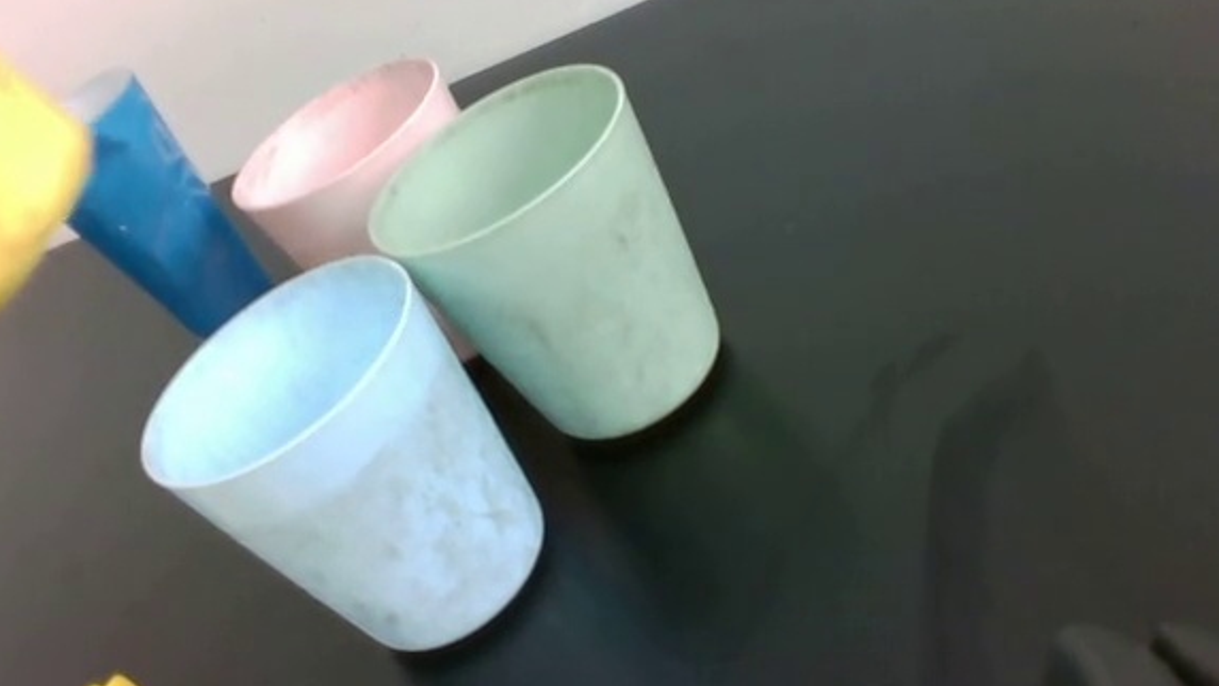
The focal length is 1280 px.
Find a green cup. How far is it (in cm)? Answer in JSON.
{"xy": [578, 322], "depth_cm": 31.8}
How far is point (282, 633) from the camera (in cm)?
35.9
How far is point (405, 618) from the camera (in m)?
0.315
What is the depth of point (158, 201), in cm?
41.1
